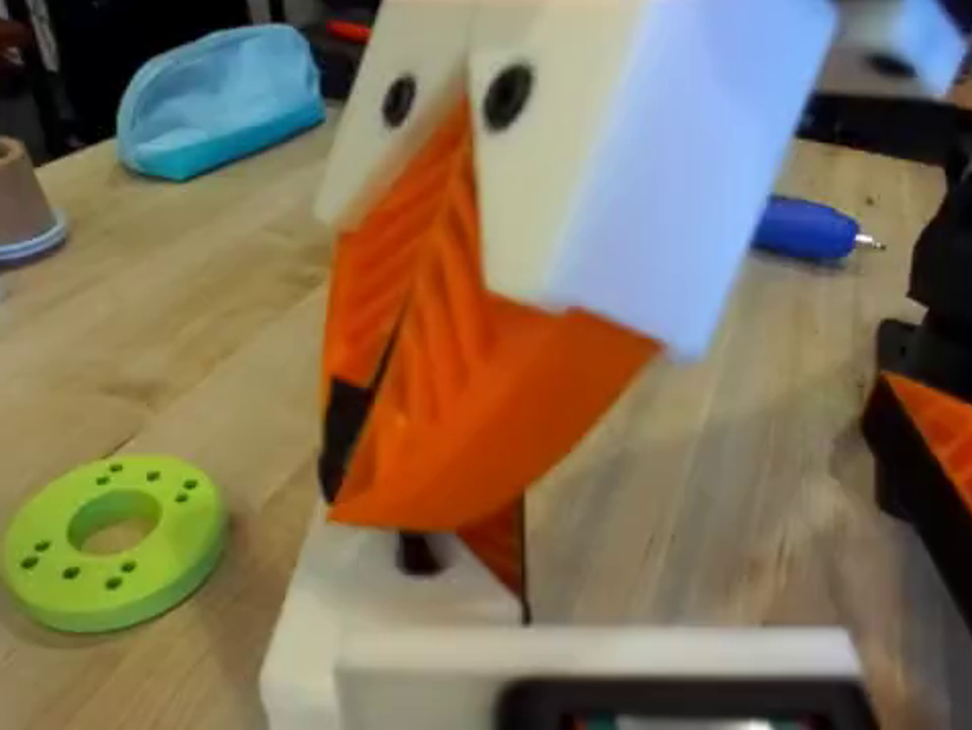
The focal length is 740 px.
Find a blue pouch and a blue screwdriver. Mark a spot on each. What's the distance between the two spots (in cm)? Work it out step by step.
Blue pouch: at (221, 98), depth ≈ 66.3 cm
Blue screwdriver: at (810, 231), depth ≈ 59.2 cm
Offset across the image ≈ 51.5 cm
Depth offset = 66.3 - 59.2 = 7.1 cm
Straight-line distance = √(offset across the image² + depth offset²) = √(51.5² + 7.1²) = 52.0 cm
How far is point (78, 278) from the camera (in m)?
0.512
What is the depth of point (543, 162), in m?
0.111
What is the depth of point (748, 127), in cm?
11.6
